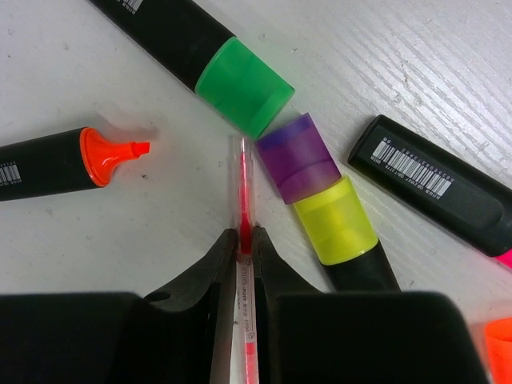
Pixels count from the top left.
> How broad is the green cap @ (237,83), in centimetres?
Best guess: 3.1 centimetres.
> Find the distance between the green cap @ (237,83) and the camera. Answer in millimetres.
I'd estimate 119 millimetres.
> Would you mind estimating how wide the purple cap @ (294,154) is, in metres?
Something like 0.025 metres.
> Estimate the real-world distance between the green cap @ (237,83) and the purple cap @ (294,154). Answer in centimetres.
Just about 3.5 centimetres.
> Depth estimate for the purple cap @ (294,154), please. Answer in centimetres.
The purple cap @ (294,154) sits about 12.6 centimetres away.
